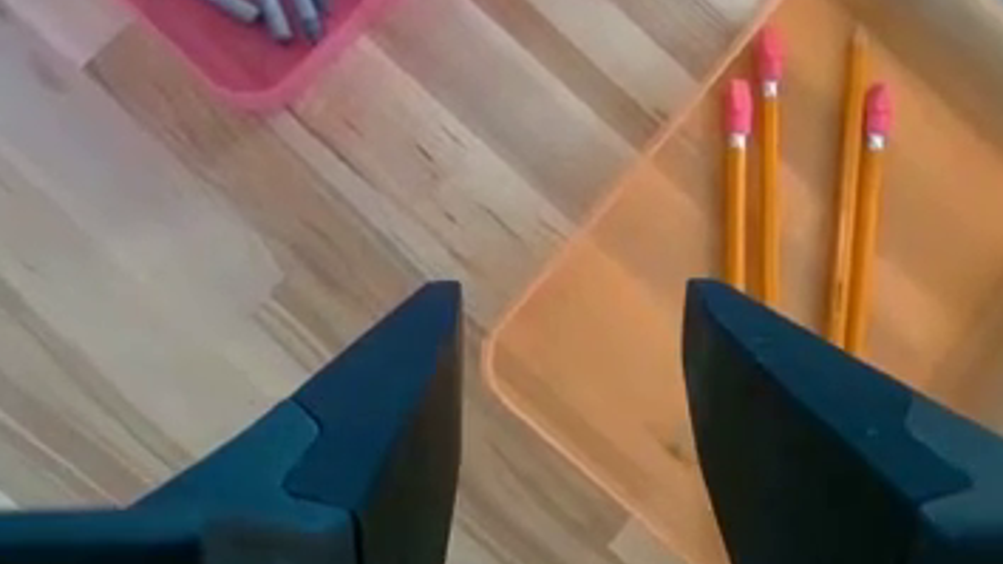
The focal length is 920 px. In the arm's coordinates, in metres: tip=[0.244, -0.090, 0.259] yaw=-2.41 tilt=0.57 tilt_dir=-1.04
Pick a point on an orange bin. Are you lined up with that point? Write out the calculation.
Orange bin: at (908, 242)
Spot straight below the gripper: (438, 335)
Offset right in the image: about 0.214 m
Offset up in the image: about 0.044 m
Image right, in the arm's axes = (cos(yaw), sin(yaw)) = (cos(-2.41), sin(-2.41)) = (-0.744, -0.668)
Image up, in the arm's axes = (-sin(yaw), cos(yaw)) = (0.668, -0.744)
Move = offset right * image right + offset up * image up = 0.214 * (-0.744, -0.668) + 0.044 * (0.668, -0.744) = (-0.130, -0.176) m
Target = tip + move = (0.244, -0.090) + (-0.130, -0.176) = (0.114, -0.266) m
Length of the move = sqrt((-0.130)^2 + (-0.176)^2) = 0.219 m
Lined up (within 0.02 m)? 0.219 >= 0.02, so no
